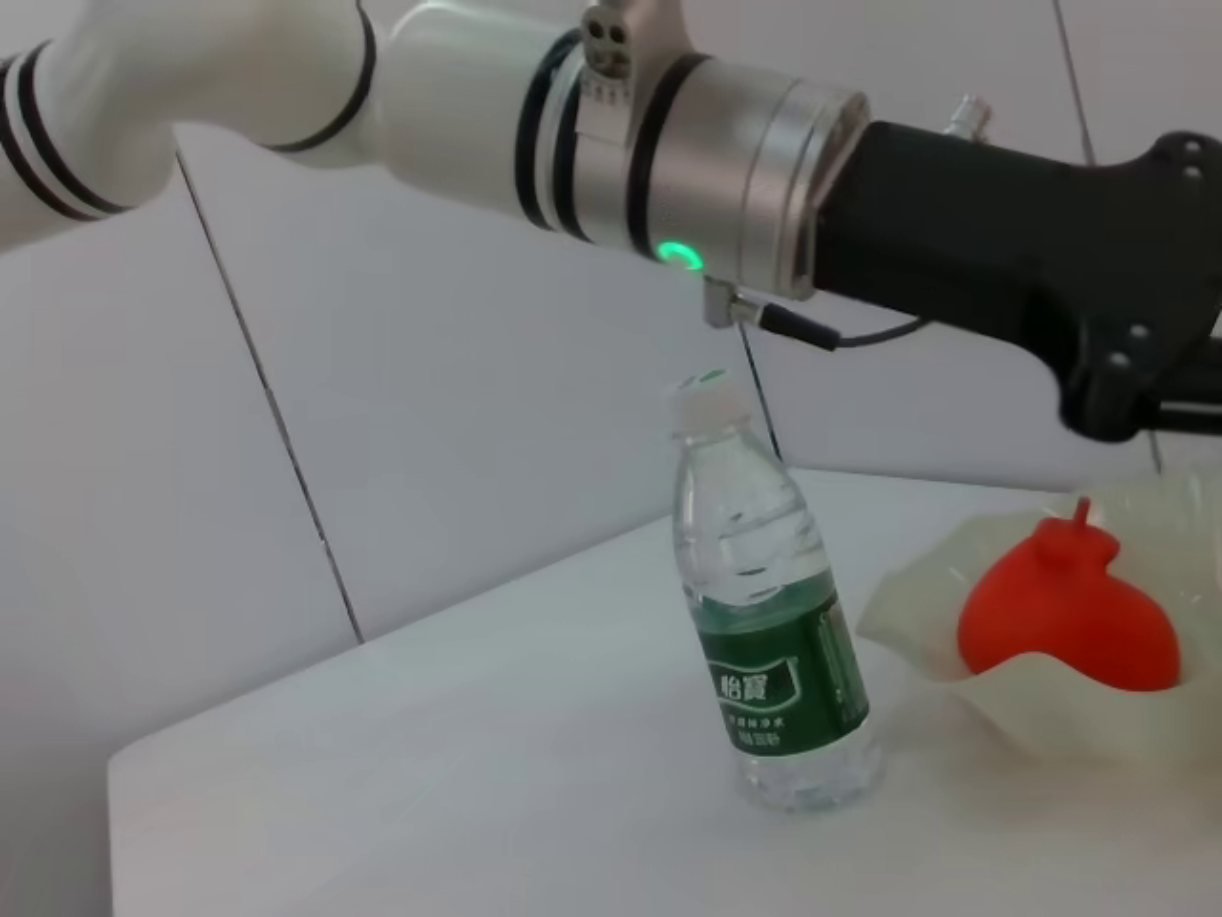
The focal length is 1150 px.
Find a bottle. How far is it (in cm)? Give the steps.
Pixel: (768, 602)
Opposite edges: (698, 378), (822, 807)
Apparent size = √((822 - 698)² + (807 - 378)²) = 447 px
Real size ≈ 17.8 cm
Depth = focal length · real size / apparent size = 1150 · 17.8 / 447 = 45.8 cm
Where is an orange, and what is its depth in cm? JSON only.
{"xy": [1064, 612], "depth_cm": 46.6}
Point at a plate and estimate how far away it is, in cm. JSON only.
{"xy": [917, 619], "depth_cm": 51.3}
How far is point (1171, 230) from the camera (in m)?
0.29
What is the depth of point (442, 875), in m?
0.51
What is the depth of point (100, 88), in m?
0.34
